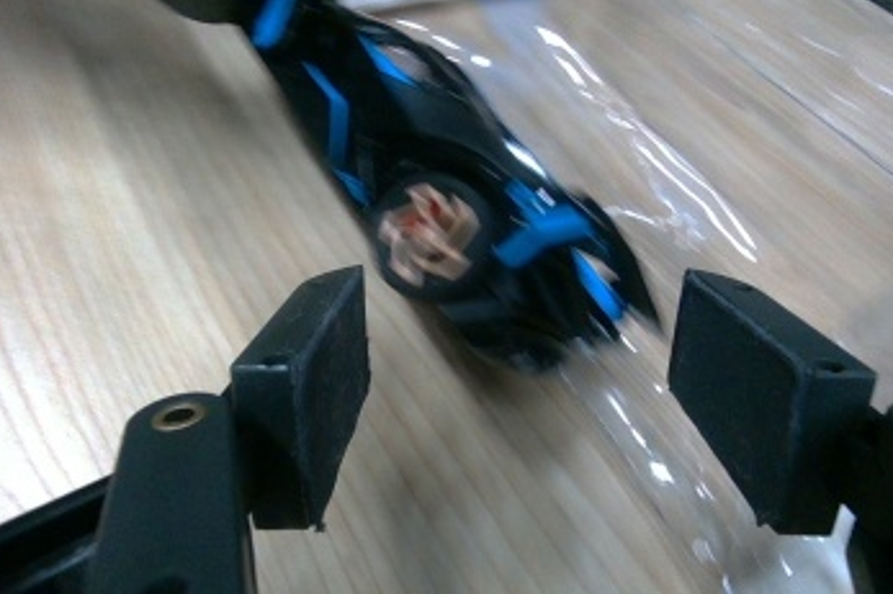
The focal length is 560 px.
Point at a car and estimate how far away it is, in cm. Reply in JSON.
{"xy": [500, 248], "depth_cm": 8.3}
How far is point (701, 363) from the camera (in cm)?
8.7
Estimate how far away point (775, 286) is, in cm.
18.4
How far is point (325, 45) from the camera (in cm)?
10.1
